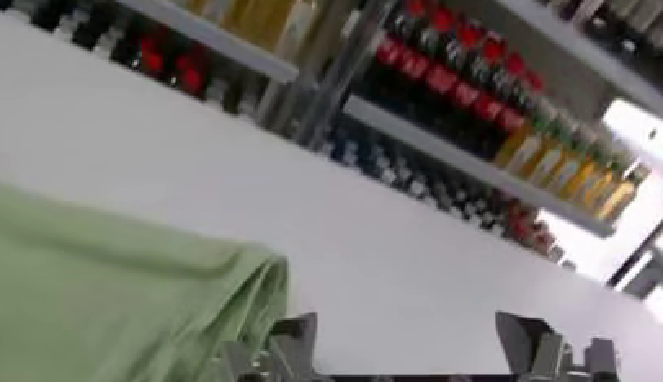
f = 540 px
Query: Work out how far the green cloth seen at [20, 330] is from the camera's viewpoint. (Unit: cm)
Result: I'd say 25.8 cm.
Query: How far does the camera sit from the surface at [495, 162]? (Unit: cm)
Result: I'd estimate 129.9 cm.
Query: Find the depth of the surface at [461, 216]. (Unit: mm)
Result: Close to 1334 mm.
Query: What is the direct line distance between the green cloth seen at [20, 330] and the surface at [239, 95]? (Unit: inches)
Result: ~40.7 in
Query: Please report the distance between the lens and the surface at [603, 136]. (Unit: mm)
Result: I'd say 1344 mm.
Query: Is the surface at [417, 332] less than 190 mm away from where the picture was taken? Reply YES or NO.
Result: NO
